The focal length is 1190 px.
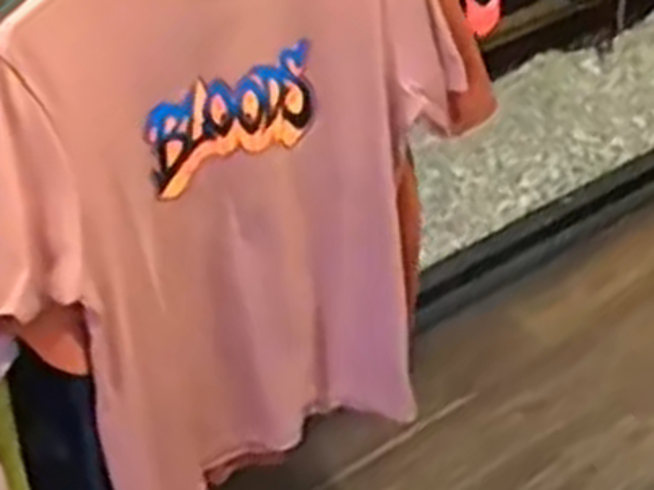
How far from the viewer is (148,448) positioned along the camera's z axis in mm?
1254

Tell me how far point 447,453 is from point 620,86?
3.166 ft

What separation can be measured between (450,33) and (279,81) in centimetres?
19.5

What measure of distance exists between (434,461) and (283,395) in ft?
1.984

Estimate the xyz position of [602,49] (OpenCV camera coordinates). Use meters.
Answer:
(0.600, -0.425, 2.549)

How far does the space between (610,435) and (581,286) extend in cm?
30.9

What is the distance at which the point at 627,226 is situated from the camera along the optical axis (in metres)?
2.247

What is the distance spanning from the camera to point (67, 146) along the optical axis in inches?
40.68

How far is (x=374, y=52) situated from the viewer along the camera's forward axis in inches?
45.77

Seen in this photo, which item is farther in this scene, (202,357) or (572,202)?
(572,202)

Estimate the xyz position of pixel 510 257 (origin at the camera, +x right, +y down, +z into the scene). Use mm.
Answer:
(333, 20, 2158)

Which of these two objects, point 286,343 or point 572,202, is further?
point 572,202

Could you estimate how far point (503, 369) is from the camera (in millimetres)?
2028

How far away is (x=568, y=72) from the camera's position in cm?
249.8

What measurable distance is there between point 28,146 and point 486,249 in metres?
1.324

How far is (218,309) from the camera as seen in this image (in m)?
1.246

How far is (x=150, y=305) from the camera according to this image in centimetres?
119.5

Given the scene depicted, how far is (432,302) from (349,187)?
90.4cm

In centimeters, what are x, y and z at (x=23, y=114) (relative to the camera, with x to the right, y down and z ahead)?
(-23.9, -10.4, 94.4)

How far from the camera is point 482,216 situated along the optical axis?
2.202m
